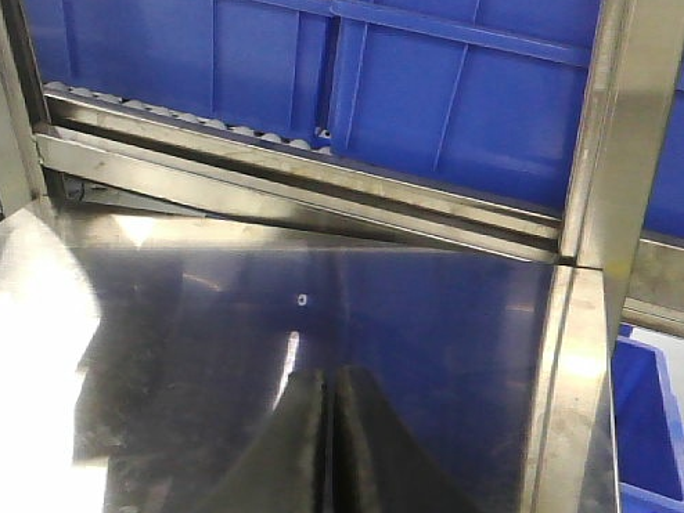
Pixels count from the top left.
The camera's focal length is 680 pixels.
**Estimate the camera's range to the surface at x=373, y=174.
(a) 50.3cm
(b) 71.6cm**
(b) 71.6cm

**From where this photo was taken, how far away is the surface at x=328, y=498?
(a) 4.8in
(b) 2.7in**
(a) 4.8in

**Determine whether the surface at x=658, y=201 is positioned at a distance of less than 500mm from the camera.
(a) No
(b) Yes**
(a) No

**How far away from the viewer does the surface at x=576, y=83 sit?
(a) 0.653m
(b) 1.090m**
(a) 0.653m

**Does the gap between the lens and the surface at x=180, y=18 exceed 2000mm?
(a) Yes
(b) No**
(b) No

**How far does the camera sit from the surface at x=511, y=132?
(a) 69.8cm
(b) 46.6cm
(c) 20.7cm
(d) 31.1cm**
(a) 69.8cm

